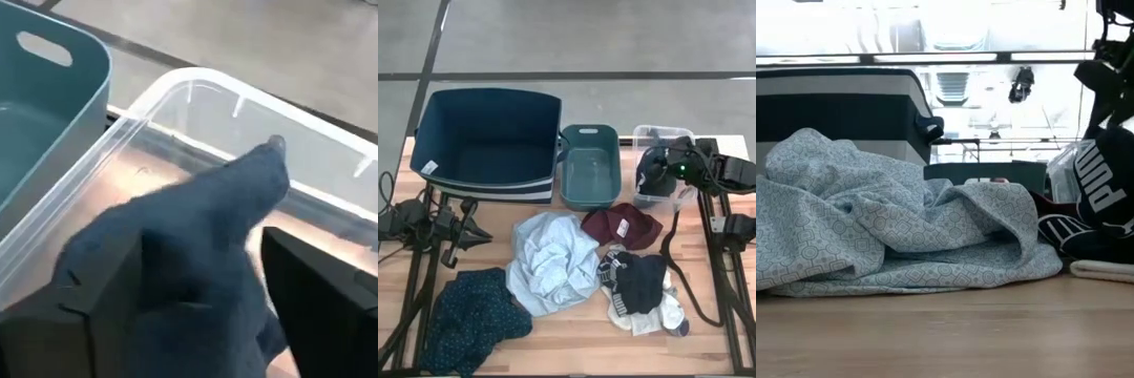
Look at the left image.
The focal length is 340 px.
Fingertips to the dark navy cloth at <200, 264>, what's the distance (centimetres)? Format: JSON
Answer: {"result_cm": 1.2}
